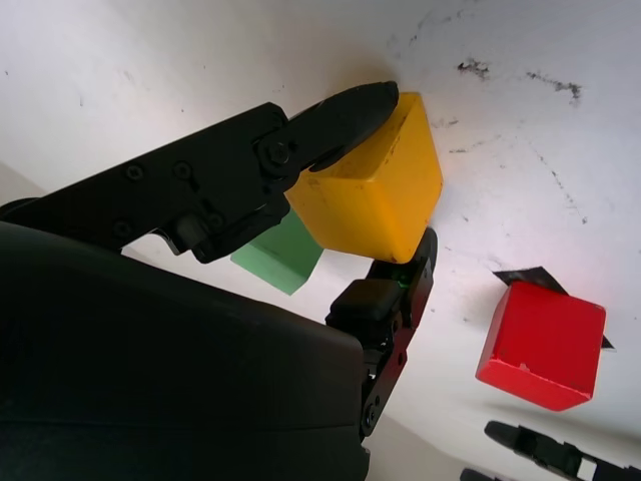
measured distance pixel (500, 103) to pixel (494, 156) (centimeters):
2.5
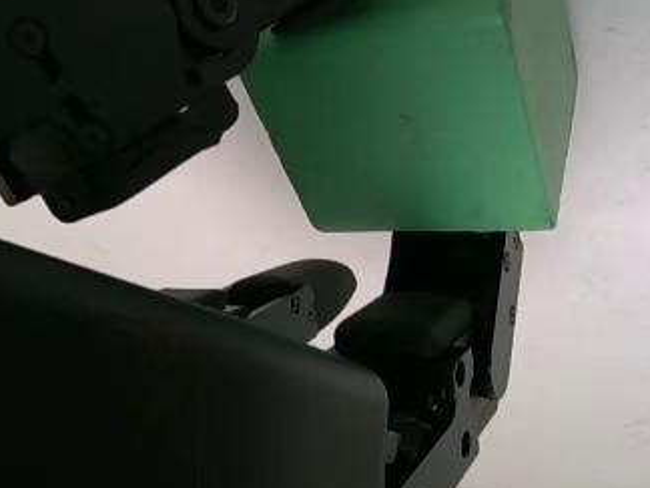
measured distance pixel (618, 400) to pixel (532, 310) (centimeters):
9.7
